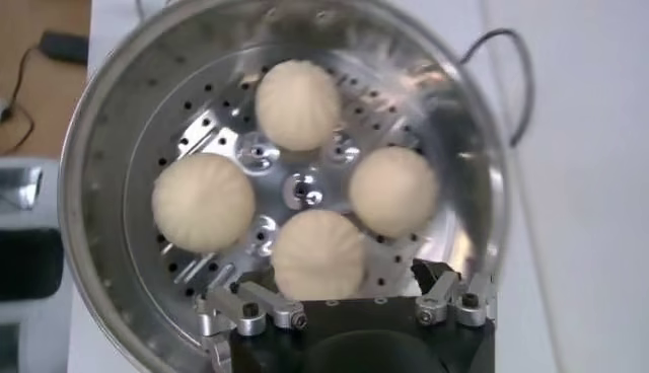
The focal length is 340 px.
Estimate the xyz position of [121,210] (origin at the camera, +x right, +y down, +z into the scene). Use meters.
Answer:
(-0.156, 0.015, 0.252)

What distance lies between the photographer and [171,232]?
0.236m

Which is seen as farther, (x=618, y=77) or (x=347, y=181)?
(x=618, y=77)

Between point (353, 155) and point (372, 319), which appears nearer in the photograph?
point (372, 319)

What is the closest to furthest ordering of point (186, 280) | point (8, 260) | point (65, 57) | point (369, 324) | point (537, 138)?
point (369, 324)
point (186, 280)
point (537, 138)
point (8, 260)
point (65, 57)

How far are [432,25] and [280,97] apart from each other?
351 mm

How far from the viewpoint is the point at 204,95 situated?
29.3cm

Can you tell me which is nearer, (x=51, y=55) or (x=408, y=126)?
(x=408, y=126)

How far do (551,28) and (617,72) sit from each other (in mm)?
128

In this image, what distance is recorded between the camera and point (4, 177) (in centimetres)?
87.2

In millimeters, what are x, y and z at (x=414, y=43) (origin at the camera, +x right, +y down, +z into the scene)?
(68, -116, 263)

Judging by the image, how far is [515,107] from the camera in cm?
50.6

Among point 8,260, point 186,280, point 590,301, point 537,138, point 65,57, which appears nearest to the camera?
point 186,280

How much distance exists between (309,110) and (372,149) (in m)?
0.072

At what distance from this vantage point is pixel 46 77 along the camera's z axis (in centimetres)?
117.3

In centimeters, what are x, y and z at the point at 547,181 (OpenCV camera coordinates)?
(31.7, -1.2, 48.3)

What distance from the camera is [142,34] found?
0.223 meters

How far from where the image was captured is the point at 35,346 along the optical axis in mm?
784

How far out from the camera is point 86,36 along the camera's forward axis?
1.220 metres

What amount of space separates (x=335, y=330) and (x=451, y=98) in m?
0.207

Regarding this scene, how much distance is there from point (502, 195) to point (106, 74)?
0.283m

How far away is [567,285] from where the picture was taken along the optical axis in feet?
1.481

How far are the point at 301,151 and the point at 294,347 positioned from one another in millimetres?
187
